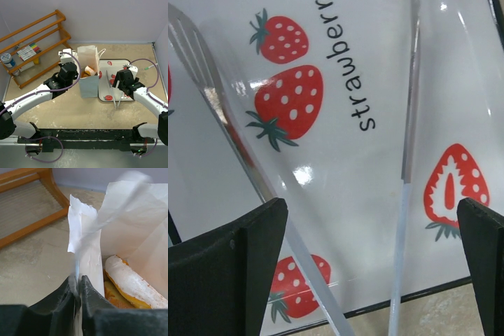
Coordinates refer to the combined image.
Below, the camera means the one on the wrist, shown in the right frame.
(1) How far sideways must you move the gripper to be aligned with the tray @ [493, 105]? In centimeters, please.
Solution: Right 8.2 cm
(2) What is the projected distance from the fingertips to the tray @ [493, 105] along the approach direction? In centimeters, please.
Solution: ~8.2 cm
